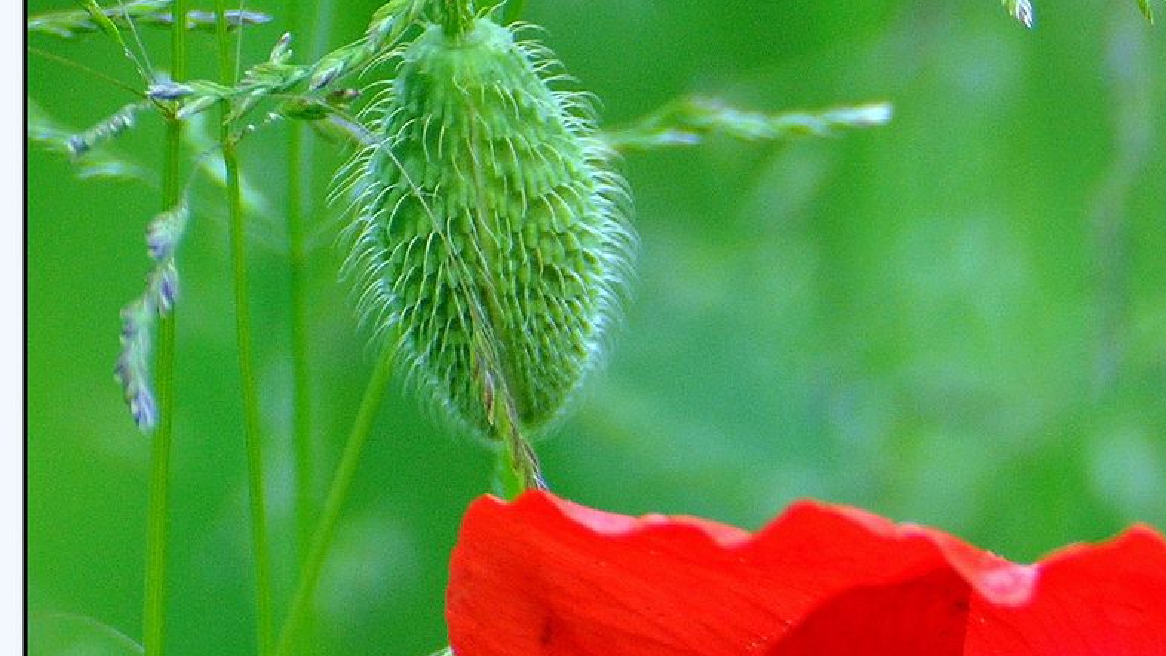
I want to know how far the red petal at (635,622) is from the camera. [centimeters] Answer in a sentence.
The z-distance from the camera to the red petal at (635,622) is 15.7 centimeters.
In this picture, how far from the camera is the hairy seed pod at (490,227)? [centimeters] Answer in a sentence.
The hairy seed pod at (490,227) is at a depth of 17.2 centimeters.
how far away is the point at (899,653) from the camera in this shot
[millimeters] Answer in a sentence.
Looking through the camera, the point at (899,653) is about 157 millimeters away.
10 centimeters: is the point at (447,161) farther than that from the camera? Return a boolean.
True
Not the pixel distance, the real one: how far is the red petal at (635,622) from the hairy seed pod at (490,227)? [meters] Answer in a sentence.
A straight line from the red petal at (635,622) to the hairy seed pod at (490,227) would be 0.027 meters long.
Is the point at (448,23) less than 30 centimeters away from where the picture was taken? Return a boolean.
True
